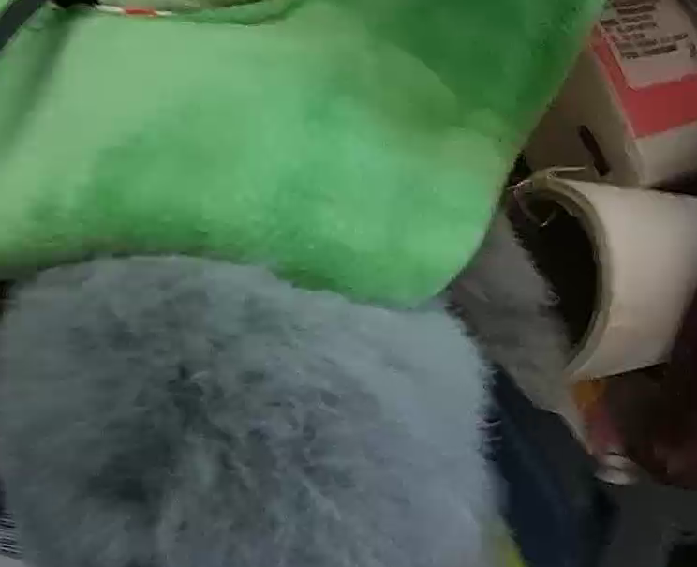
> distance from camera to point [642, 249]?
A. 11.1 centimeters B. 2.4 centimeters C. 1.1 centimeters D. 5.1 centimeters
A
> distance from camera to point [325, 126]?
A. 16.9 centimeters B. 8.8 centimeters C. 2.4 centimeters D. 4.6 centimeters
B
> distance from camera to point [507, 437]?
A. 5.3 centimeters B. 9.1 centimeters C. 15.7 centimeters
B
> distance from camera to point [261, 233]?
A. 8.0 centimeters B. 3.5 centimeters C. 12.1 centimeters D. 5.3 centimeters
A
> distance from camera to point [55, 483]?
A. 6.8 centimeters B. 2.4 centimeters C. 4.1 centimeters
A
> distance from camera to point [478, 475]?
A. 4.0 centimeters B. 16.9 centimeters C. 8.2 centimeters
C
